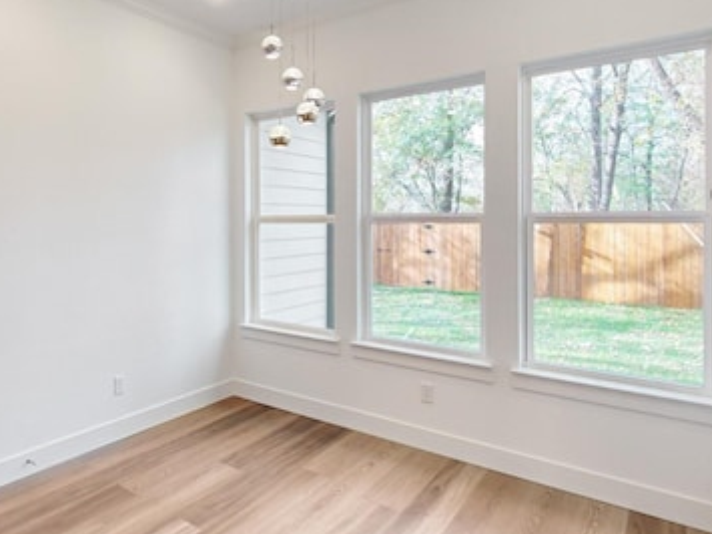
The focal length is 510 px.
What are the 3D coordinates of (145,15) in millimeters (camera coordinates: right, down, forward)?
(-1467, -1752, 3307)

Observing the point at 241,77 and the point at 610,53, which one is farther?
the point at 241,77

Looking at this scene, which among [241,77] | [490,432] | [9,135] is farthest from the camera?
[241,77]

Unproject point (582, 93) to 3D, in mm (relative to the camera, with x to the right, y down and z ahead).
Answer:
(1228, -962, 2799)

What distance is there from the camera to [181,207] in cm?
371

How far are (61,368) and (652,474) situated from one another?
10.6 ft

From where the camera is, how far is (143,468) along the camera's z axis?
9.84ft

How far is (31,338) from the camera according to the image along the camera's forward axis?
2.85 m

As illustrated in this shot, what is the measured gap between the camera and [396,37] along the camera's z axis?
10.7 feet

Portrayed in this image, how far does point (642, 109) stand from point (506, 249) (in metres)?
1.00

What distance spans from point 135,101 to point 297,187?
136 centimetres

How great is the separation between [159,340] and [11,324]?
102 centimetres

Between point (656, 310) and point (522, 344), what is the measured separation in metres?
0.69

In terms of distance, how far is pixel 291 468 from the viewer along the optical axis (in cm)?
306

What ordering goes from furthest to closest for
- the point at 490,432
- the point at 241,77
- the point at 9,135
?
the point at 241,77 → the point at 490,432 → the point at 9,135

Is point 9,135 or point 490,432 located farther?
point 490,432

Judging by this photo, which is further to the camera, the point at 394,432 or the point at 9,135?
the point at 394,432

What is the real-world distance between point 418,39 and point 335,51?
0.64 m

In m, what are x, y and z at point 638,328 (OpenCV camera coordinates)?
(1.45, 0.30, 2.79)

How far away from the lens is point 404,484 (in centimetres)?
294

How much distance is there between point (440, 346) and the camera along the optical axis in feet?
11.0

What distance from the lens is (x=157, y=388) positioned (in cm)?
362

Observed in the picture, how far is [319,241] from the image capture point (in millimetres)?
3930
